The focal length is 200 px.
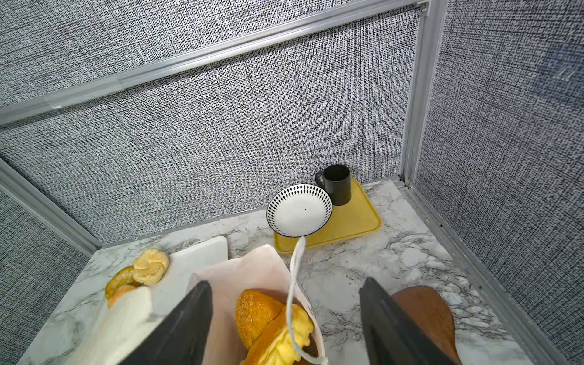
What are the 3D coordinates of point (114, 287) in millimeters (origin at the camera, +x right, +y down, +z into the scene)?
(-484, 292, 579)

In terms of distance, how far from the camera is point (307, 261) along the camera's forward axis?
0.554 m

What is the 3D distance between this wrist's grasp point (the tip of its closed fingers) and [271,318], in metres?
0.268

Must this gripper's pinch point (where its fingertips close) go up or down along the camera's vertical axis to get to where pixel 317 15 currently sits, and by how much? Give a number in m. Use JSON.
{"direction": "up", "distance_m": 0.374}

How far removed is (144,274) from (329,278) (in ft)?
1.696

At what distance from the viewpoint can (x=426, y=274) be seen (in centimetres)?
46.2

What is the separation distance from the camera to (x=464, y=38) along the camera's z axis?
412 millimetres

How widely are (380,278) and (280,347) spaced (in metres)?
0.324

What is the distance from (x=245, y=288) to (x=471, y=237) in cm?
56.8

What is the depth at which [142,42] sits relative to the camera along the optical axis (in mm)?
470

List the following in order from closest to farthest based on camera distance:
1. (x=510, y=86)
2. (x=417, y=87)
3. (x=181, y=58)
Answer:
(x=510, y=86) < (x=181, y=58) < (x=417, y=87)

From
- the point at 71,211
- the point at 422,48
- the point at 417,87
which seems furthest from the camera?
the point at 71,211

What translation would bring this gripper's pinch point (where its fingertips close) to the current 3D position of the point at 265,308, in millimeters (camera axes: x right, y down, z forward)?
(-31, 142, 227)

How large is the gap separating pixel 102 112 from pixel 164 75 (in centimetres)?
23.5

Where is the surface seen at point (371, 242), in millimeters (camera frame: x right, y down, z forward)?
(235, 164, 550)

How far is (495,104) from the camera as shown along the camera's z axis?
0.380 metres

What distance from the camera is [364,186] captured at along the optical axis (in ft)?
2.342

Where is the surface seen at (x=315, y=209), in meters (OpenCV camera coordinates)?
(0.101, 0.097, 0.671)

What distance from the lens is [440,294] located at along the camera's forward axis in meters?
0.429

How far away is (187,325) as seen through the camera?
0.074 meters

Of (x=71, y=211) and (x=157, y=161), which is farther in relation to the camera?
(x=71, y=211)

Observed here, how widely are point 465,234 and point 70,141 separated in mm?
1124

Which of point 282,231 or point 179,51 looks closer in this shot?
point 179,51

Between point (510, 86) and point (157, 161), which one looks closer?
point (510, 86)

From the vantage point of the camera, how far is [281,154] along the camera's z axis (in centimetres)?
67.5

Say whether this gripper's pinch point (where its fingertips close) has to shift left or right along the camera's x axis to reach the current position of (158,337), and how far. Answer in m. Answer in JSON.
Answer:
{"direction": "left", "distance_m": 0.041}

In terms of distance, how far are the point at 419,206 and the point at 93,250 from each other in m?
1.198
